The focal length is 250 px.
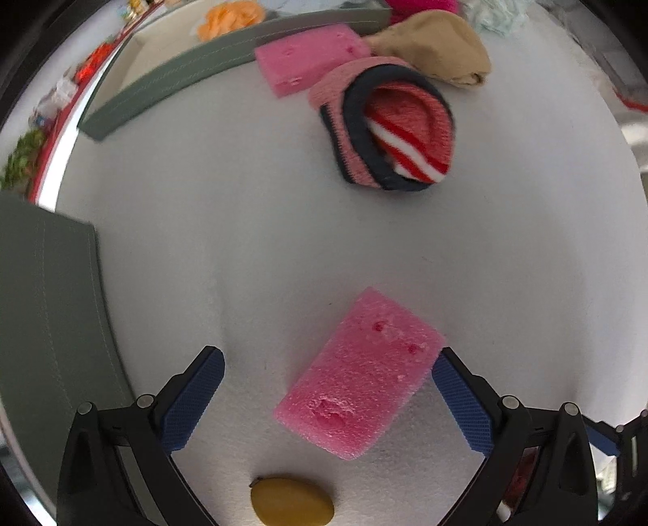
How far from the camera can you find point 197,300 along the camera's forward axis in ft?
0.386

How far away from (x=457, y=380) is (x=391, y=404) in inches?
1.07

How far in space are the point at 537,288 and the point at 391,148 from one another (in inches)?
4.83

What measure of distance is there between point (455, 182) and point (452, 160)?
0.051ft

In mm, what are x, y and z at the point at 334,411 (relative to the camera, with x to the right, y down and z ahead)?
(4, 52, 86)

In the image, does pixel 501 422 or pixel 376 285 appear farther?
pixel 376 285

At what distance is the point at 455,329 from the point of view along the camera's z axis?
11.3 cm

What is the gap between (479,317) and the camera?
0.113 m

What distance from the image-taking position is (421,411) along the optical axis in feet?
0.365

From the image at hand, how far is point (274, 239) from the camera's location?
11.9cm

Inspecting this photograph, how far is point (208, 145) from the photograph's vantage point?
0.127 meters

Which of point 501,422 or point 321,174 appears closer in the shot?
point 501,422

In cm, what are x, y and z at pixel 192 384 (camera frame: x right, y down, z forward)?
(-4.9, 4.0, 7.6)

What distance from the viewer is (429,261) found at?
4.55 inches

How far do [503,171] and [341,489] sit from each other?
222 millimetres

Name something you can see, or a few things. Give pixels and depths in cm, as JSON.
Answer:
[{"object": "white table", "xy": [242, 226], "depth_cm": 12.1}]

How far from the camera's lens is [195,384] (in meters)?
0.078

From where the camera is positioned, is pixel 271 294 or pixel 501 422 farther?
pixel 271 294
